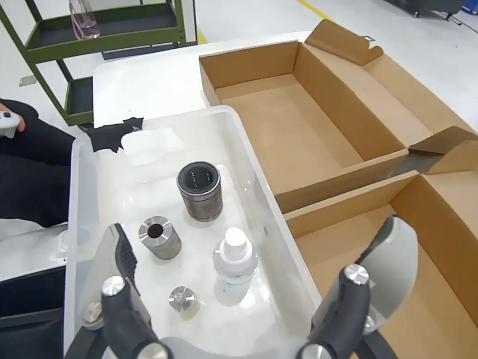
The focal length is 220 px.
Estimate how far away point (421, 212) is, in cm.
27.9
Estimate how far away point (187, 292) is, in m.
0.22
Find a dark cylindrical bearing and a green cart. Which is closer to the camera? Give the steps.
Dark cylindrical bearing: pixel (199, 191), depth ≈ 25.1 cm
Green cart: pixel (94, 22), depth ≈ 88.7 cm
Depths: 25.1 < 88.7
Closer to the camera: dark cylindrical bearing
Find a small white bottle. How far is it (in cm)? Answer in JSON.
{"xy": [233, 265], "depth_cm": 17.0}
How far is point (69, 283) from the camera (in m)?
0.17
